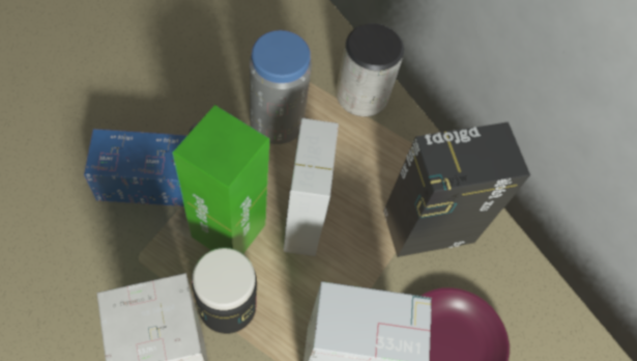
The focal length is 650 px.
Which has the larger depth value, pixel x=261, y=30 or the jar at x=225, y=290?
Pixel x=261, y=30.

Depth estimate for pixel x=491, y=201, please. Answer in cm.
Approx. 70.5 cm.

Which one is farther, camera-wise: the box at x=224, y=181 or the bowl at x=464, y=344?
The bowl.

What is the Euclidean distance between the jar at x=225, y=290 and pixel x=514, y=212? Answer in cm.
Approx. 84.0 cm.

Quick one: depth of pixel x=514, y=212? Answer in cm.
Approx. 133.3 cm.

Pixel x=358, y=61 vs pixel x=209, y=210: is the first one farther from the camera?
Yes.

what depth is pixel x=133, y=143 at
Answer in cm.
Approx. 76.5 cm.

